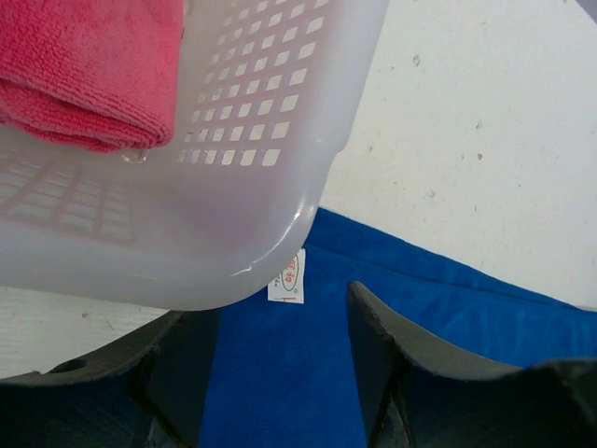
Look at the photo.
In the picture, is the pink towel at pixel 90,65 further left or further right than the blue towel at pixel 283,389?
left
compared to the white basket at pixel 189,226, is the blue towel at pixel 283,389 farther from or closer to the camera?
farther
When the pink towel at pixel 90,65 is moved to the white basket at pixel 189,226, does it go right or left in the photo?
right
